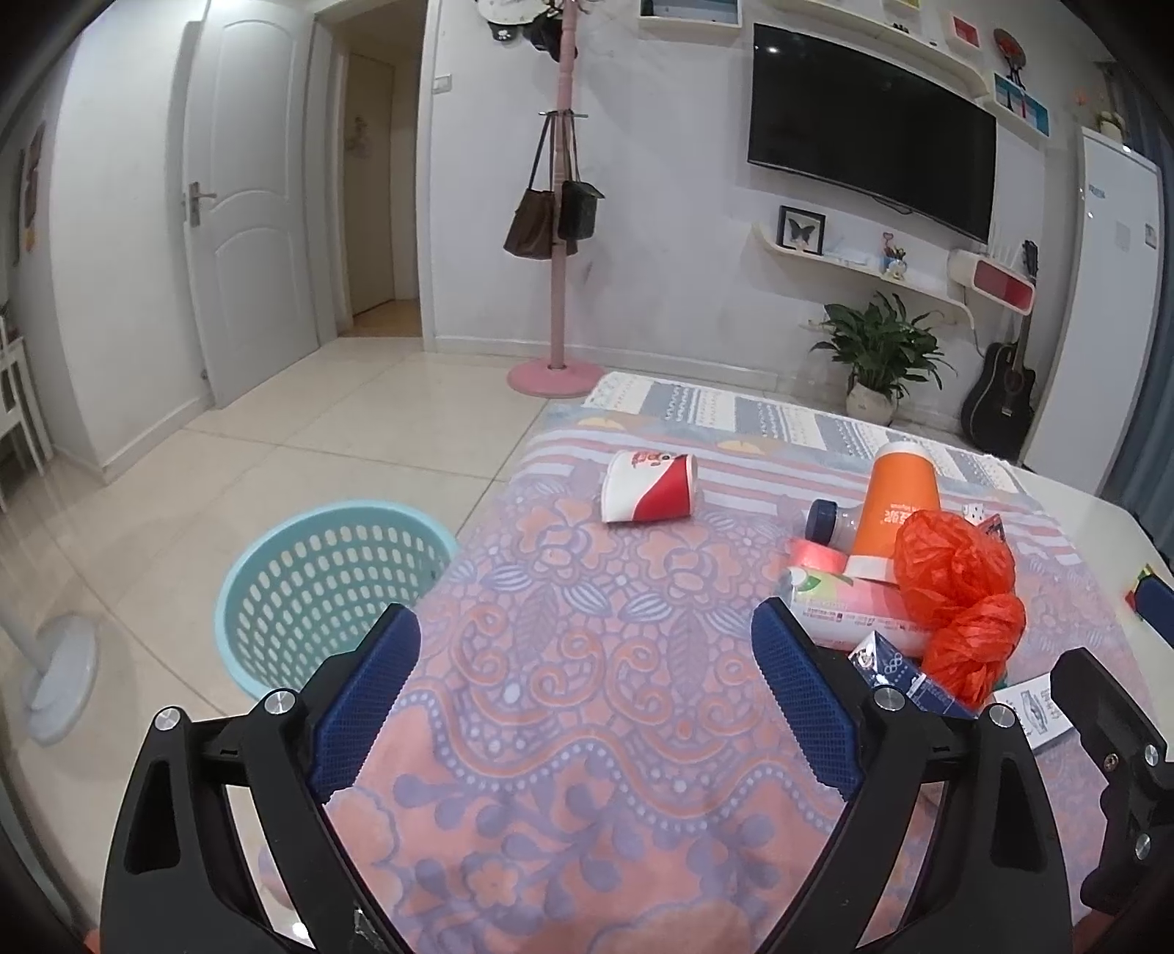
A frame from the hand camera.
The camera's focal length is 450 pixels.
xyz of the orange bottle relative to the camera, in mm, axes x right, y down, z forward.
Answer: (224, 11, 268)
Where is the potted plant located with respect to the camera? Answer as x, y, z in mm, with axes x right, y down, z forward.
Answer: (1007, -456, 1287)
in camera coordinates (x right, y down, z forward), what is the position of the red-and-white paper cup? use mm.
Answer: (50, 1, 357)
